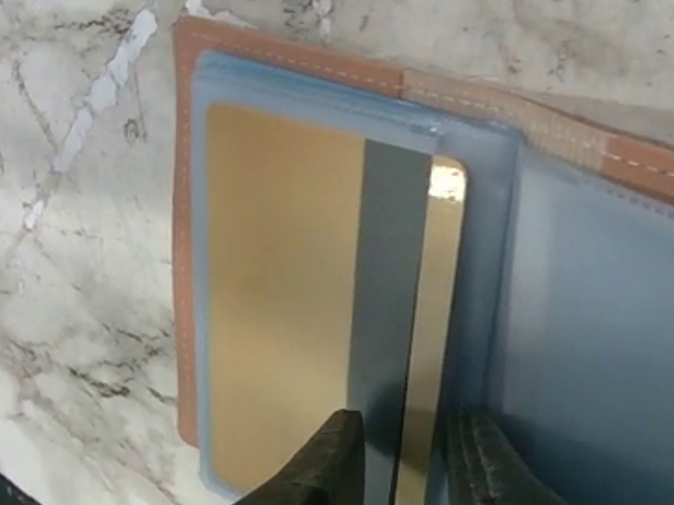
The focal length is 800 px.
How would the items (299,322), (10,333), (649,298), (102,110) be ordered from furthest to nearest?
(10,333), (102,110), (299,322), (649,298)

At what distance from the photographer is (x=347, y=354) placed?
0.497 feet

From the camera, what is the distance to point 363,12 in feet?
0.484

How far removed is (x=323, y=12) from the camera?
0.154 metres

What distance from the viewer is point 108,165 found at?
213 millimetres

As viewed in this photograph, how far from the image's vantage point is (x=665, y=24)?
111 mm

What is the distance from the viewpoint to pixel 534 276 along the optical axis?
126 millimetres

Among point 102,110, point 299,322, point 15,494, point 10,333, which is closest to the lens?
point 299,322

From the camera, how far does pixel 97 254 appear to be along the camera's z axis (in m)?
0.226

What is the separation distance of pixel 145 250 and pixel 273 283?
6.3cm

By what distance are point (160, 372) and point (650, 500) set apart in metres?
0.141

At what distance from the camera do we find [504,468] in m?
0.107

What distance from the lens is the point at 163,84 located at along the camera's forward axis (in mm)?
190

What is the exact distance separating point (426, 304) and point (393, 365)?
0.59 inches

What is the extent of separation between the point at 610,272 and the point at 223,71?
8.1 centimetres

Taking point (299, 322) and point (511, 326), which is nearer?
point (511, 326)

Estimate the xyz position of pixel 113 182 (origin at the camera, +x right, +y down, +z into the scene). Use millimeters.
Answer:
(-55, -17, 213)

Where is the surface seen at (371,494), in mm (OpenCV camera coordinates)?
(7, 48, 157)

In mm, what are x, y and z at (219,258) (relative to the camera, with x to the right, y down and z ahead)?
(-23, 1, 165)

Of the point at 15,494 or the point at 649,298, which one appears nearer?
the point at 649,298

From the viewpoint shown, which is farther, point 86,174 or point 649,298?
point 86,174

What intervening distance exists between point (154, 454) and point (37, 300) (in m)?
0.061

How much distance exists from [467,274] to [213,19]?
0.080 meters
